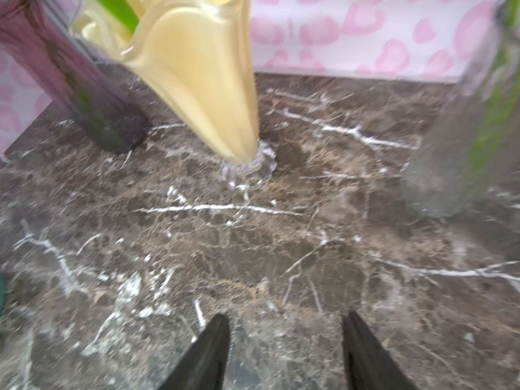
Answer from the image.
[INFO] the marble offset from gripper (L/R): Left: 24.3cm
[INFO] the marble distance along gripper axis: 21.0cm
